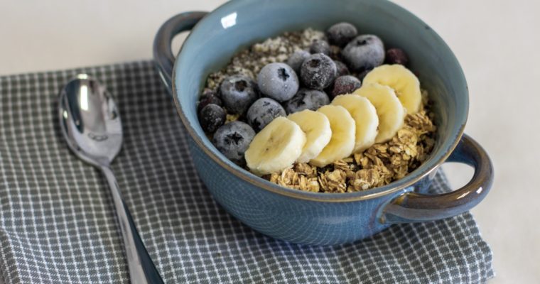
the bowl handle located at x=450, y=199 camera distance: 43.0 centimeters
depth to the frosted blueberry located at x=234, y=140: 45.1 centimeters
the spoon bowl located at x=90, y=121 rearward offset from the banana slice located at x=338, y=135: 7.0 centimeters
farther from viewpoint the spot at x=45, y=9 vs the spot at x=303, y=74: the spot at x=45, y=9
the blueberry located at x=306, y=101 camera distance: 46.9 centimeters
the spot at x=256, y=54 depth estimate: 50.8 centimeters
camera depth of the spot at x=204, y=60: 48.9 centimeters
